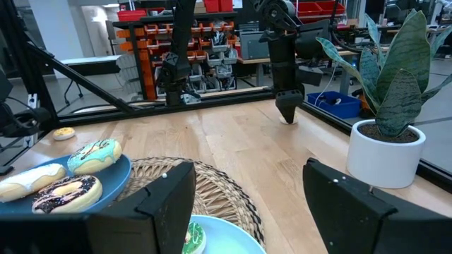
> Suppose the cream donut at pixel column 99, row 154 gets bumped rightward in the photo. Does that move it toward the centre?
Yes.
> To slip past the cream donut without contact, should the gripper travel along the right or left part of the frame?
Right.
